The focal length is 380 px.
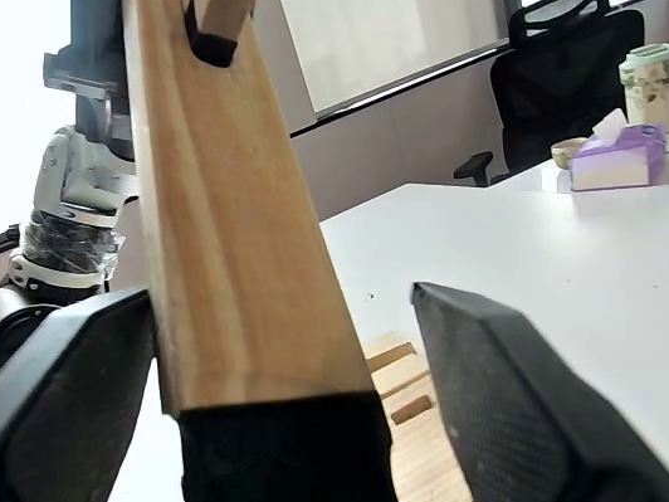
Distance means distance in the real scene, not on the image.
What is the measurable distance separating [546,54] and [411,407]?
1.645m

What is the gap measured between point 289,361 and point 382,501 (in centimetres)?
3.1

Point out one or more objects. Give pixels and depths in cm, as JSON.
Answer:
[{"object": "cup", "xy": [653, 79], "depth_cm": 71.8}, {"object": "tissue box", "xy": [613, 159], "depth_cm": 59.5}, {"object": "office chair", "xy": [562, 61], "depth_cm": 150.0}]

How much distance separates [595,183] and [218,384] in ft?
2.289

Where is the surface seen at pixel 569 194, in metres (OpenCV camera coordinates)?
(0.364, -0.087, 0.643)

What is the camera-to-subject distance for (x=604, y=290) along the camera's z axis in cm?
40.0

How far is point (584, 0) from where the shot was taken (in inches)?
57.13

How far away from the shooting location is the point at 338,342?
86 millimetres

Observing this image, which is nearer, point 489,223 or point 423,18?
point 489,223

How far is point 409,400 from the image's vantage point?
31.0 centimetres

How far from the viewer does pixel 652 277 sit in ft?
1.300

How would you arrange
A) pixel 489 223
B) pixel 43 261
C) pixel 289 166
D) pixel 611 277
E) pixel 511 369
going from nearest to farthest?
pixel 511 369, pixel 289 166, pixel 43 261, pixel 611 277, pixel 489 223

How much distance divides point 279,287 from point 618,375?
0.322 metres

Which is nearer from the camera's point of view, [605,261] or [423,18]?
[605,261]

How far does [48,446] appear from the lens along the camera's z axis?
0.052 metres

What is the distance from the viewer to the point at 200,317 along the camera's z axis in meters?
0.080

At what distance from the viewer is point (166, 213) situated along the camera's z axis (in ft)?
0.291

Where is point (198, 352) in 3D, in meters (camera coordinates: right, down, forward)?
(-0.028, 0.021, 0.076)
